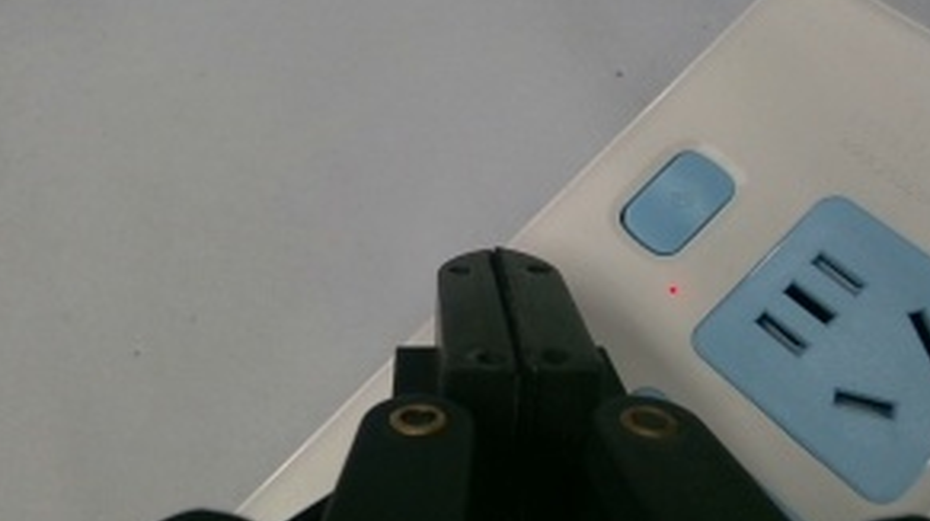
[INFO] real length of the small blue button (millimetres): 18
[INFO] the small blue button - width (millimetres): 11
